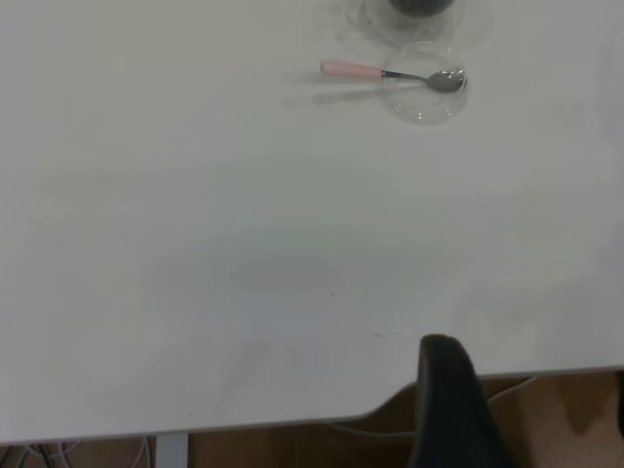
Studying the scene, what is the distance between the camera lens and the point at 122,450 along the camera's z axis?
127.1 centimetres

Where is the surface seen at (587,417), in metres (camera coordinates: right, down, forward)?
(0.589, 0.389, 1.324)

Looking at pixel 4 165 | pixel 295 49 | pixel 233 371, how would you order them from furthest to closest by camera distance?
pixel 295 49
pixel 4 165
pixel 233 371

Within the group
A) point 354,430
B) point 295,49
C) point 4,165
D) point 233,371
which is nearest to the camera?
point 233,371

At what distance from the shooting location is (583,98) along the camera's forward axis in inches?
22.87

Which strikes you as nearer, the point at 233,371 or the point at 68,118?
the point at 233,371

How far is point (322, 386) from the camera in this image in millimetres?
458

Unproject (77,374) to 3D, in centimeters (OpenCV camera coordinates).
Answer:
(-18.2, 10.1, 45.6)

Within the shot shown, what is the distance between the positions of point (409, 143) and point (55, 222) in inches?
12.53

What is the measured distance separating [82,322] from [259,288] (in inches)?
5.52

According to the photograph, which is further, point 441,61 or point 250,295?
point 441,61

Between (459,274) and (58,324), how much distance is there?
0.324m

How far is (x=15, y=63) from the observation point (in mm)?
575

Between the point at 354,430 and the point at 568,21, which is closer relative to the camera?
the point at 568,21

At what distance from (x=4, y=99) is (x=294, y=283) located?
324 mm

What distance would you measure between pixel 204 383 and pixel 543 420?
1.075m

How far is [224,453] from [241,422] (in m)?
0.884

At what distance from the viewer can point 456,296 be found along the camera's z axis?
0.492m

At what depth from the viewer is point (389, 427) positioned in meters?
1.296

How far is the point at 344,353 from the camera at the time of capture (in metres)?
0.469

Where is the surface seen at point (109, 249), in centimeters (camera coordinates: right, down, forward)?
(-17.3, 0.7, 49.8)

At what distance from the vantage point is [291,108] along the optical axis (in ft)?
1.852

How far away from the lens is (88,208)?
0.513m
